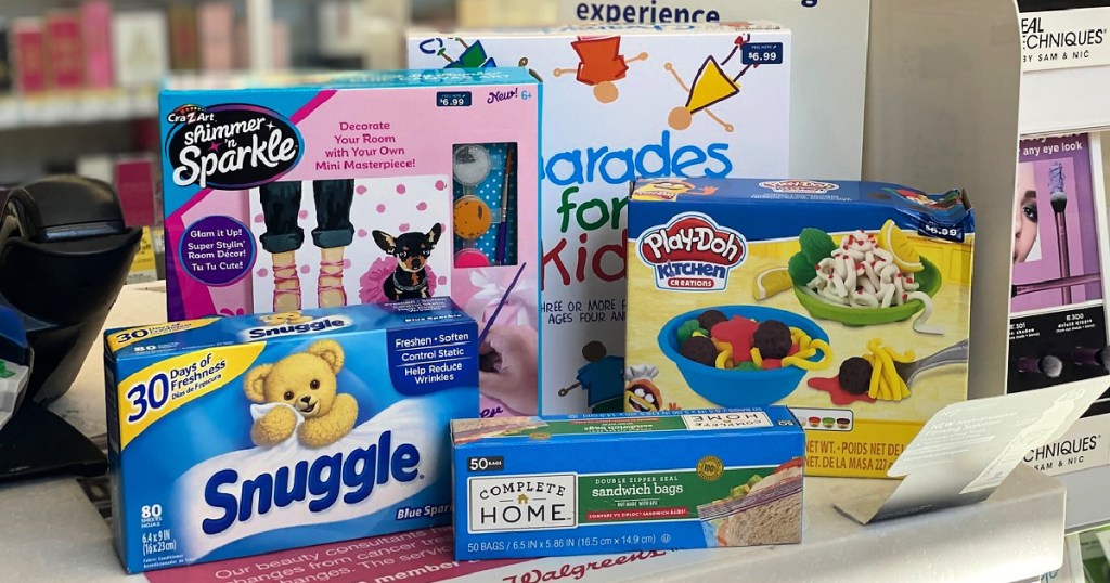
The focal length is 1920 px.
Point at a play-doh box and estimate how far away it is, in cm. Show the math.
Position in the image: (800, 306)
Endpoints: (631, 275), (967, 335)
Apparent size = √((967 - 631)² + (335 - 275)²) = 341 px
Physical size ≈ 19.0 cm
Distance from the camera = focal length × physical size / apparent size = 1920 × 19.0 / 341 = 107.0 cm
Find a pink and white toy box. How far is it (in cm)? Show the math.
Position in the image: (360, 203)
Endpoints: (164, 163), (537, 235)
Apparent size = √((537 - 164)² + (235 - 163)²) = 380 px
Physical size ≈ 21.1 cm
Distance from the camera = focal length × physical size / apparent size = 1920 × 21.1 / 380 = 106.6 cm
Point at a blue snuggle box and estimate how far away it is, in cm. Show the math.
Position in the image: (284, 428)
Endpoints: (111, 467), (477, 381)
Apparent size = √((477 - 111)² + (467 - 381)²) = 376 px
Physical size ≈ 19.1 cm
Distance from the camera = focal length × physical size / apparent size = 1920 × 19.1 / 376 = 97.5 cm
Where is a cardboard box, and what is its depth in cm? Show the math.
Position in the image: (621, 144)
Endpoints: (542, 411), (682, 25)
Apparent size = √((682 - 542)² + (411 - 25)²) = 411 px
Physical size ≈ 24.8 cm
Distance from the camera = focal length × physical size / apparent size = 1920 × 24.8 / 411 = 115.9 cm
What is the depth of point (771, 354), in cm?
107.2
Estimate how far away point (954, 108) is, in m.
1.149
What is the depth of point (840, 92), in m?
1.224
